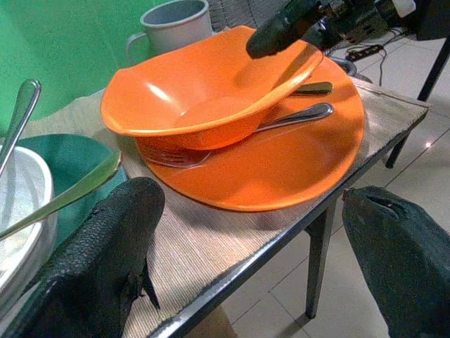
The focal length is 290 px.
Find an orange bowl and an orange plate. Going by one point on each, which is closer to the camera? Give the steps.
Orange bowl: pixel (200, 96), depth: about 30.3 cm
Orange plate: pixel (282, 167), depth: about 22.3 cm
Depths: 22.3 < 30.3
Closer to the camera: orange plate
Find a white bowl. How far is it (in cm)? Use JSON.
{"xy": [25, 179], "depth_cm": 19.0}
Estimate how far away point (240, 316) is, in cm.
76.4
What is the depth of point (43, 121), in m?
0.360
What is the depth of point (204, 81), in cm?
30.3
